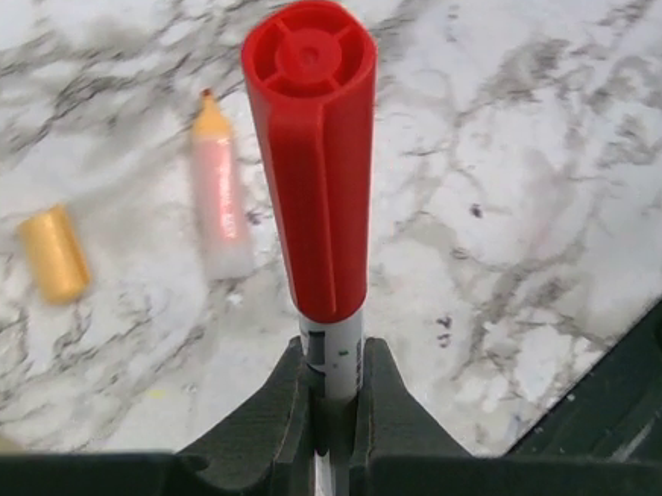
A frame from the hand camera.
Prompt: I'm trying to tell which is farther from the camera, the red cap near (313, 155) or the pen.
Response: pen

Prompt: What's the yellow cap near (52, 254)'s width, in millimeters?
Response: 24

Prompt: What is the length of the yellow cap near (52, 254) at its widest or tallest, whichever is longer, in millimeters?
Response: 41

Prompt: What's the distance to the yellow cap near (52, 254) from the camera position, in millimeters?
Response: 268

